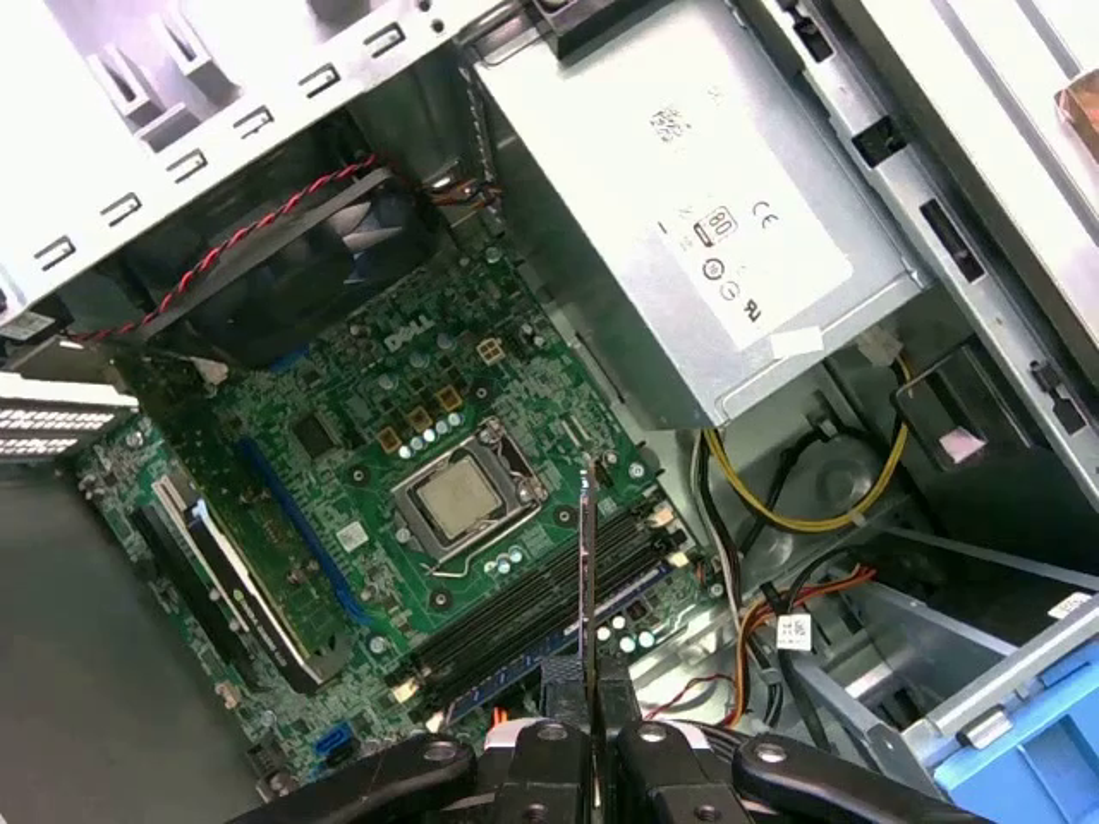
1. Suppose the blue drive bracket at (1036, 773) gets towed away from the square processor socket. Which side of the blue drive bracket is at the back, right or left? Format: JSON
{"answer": "left"}
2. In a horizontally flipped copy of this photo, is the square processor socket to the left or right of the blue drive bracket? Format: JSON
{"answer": "right"}
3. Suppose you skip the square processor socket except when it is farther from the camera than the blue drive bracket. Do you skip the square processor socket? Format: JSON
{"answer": "no"}
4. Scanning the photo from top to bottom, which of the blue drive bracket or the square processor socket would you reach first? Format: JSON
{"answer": "the square processor socket"}
